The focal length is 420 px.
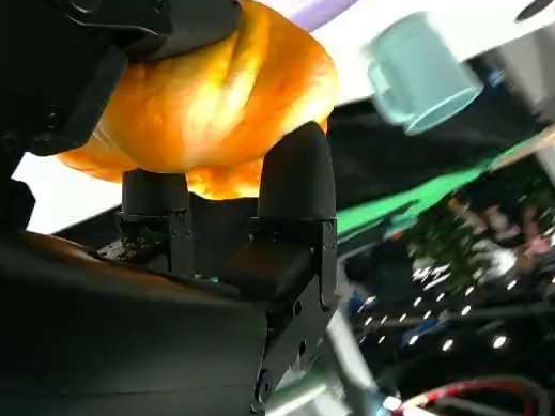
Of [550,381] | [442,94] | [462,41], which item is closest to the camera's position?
[442,94]

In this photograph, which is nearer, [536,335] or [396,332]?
[536,335]

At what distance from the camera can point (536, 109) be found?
105.0cm

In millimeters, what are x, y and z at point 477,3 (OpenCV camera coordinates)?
(212, -218, 441)

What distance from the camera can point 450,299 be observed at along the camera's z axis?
3.839m

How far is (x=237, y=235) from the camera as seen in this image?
0.795 meters

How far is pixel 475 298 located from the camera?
3.718 meters

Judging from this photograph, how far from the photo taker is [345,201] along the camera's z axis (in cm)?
86.3

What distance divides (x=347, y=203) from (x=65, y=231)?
53.3 cm

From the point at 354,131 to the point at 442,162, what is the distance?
22.5cm

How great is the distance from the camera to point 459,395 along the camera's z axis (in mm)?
3539

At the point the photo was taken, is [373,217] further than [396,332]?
No

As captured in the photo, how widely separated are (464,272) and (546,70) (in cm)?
194.1

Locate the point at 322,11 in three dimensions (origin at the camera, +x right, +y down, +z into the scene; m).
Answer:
(0.032, -0.139, 0.293)

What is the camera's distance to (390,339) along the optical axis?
4.199m

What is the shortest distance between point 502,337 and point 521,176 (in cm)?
144.4

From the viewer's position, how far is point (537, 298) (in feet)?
11.046
